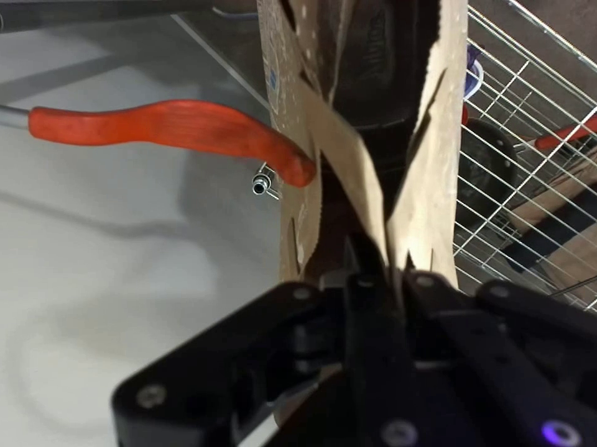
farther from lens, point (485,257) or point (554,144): point (485,257)
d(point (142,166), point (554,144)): 782 mm
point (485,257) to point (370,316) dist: 1046 mm
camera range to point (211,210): 807 mm
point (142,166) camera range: 740 mm
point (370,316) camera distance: 110 mm
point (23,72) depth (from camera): 678 mm
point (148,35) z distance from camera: 1192 mm
